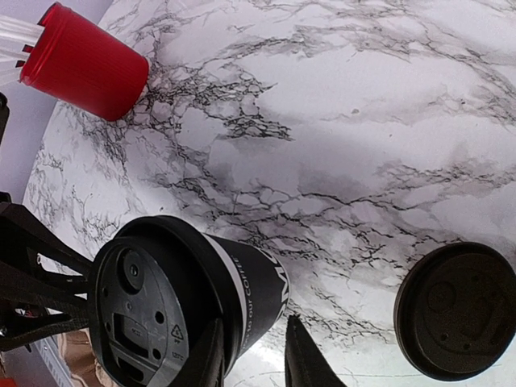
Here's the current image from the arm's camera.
To set a cup at the far left of the pair in the image, next to which object should it go, the black lid located at (455,301) or the black cup located at (165,277)?

the black cup

If the red cup located at (79,64) and the black cup located at (165,277) exchange spots in this image, where does the red cup located at (79,64) sit relative to the black cup located at (165,277), left or right?

right

If a lamp at the camera lit two equally pale objects, which would get more light, the red cup located at (79,64) or the black cup located at (165,277)?

the black cup

If you extend the line from the red cup located at (79,64) through the black lid located at (455,301) beyond the black lid located at (455,301), does it keep heading left or right horizontally?

right

If a banner gradually covered the image from the top down, which of the black cup located at (165,277) or the red cup located at (79,64) would be hidden first?

the red cup

Is the sign of range_to(the red cup located at (79,64)) minus range_to(the black cup located at (165,277)) negative or positive?

positive

